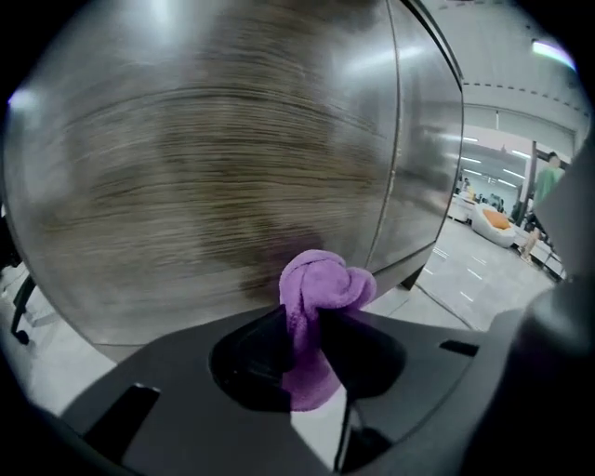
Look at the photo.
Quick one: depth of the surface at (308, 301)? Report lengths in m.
Approximately 0.09 metres.
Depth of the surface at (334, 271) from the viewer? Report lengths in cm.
I'd say 10 centimetres.
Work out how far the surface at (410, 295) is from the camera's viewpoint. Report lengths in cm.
Looks like 43 centimetres.
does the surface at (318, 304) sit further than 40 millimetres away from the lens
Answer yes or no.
yes
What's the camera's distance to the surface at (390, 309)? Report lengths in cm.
It's roughly 39 centimetres from the lens.
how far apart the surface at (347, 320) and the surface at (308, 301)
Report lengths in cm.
About 3 centimetres.
